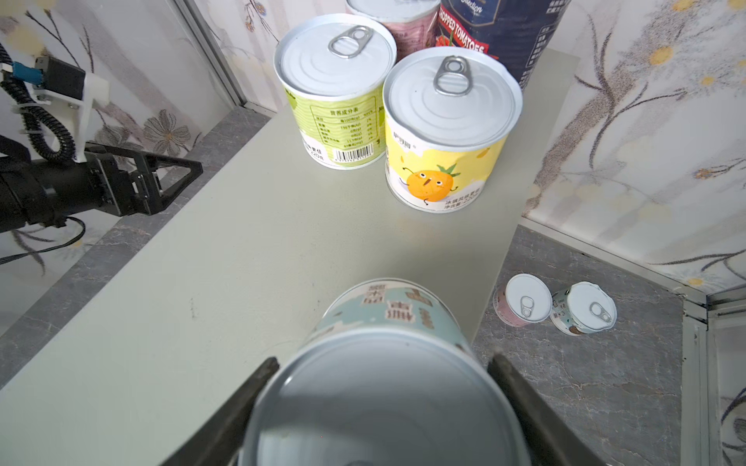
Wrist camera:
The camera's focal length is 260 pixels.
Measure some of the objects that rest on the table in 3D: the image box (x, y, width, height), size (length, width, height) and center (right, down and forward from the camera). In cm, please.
- yellow can: [383, 47, 139, 166], [7.5, 7.2, 6.1], [4.3, -5.8, 16.7] cm

